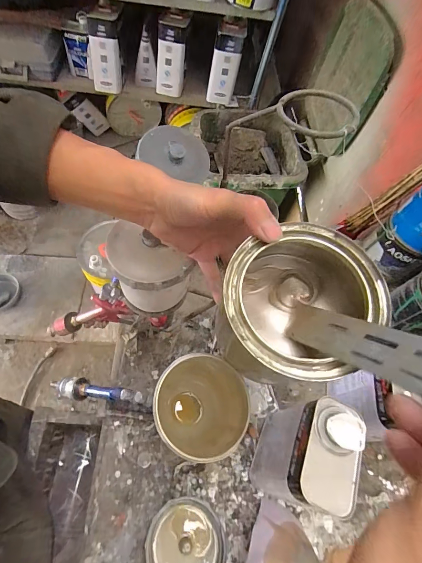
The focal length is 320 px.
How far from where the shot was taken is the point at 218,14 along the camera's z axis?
1006mm

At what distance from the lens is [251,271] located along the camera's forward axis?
0.287m

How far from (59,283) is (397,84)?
4.742ft

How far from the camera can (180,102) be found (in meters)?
1.323

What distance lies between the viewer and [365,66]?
91.5 cm

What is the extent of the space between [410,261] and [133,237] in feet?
1.793

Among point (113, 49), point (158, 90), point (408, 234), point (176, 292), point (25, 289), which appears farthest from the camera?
point (25, 289)

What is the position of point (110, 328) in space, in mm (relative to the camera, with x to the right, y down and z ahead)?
(-438, 197, 1376)

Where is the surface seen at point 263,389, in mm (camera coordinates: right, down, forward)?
(90, 186, 591)

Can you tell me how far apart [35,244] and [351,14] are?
1.576m

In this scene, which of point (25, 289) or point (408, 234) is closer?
point (408, 234)

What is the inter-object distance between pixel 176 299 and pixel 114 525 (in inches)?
13.26

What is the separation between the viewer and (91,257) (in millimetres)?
1128

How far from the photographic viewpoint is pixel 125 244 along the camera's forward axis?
1.153ft

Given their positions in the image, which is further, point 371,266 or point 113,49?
point 113,49

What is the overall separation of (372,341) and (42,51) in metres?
1.510

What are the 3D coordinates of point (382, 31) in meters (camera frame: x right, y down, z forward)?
(0.456, -0.673, 0.842)

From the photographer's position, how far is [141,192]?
10.37 inches

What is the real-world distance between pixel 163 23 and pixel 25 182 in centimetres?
109.8

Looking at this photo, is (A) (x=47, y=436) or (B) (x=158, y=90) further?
(B) (x=158, y=90)

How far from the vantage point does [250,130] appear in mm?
1239

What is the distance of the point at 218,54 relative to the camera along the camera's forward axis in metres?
1.116

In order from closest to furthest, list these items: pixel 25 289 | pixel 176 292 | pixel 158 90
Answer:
pixel 176 292, pixel 158 90, pixel 25 289
